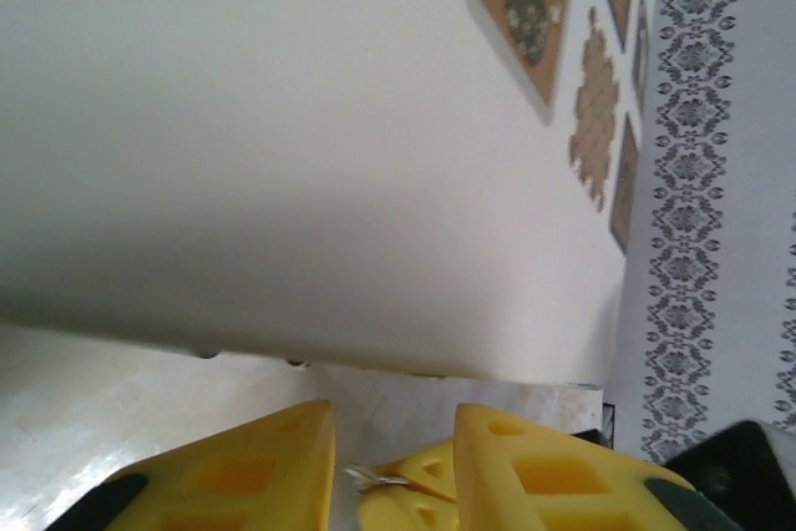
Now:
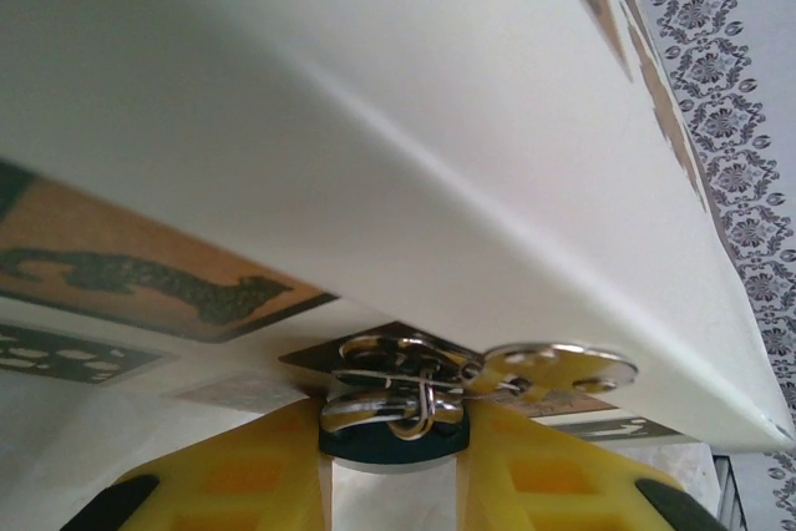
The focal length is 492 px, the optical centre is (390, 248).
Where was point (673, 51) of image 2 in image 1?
[667, 32]
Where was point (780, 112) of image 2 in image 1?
[742, 114]
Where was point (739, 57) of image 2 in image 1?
[723, 53]
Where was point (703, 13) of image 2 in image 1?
[705, 0]
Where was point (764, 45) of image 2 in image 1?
[748, 46]
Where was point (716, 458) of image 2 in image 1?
[605, 405]
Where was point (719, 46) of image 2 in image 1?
[709, 37]
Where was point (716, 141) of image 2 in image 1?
[682, 128]
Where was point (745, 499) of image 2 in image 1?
[618, 440]
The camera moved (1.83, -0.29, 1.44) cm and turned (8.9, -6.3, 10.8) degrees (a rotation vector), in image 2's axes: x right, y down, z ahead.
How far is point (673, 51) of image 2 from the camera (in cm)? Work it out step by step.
Same point in image 1: (667, 32)
Lens distortion: small
Without the rotation = (667, 32) rotated by (-8.9, 6.3, -10.8) degrees = (682, 55)
Parallax in x = 682 - 673 = 9 px, too small to triangulate
Estimated depth: about 52.6 cm
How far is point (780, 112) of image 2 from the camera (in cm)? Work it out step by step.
Same point in image 1: (742, 114)
Lens distortion: small
Without the rotation = (742, 114) rotated by (-8.9, 6.3, -10.8) degrees = (787, 114)
Parallax in x = 787 - 780 = 7 px, too small to triangulate
Estimated depth: about 48.0 cm
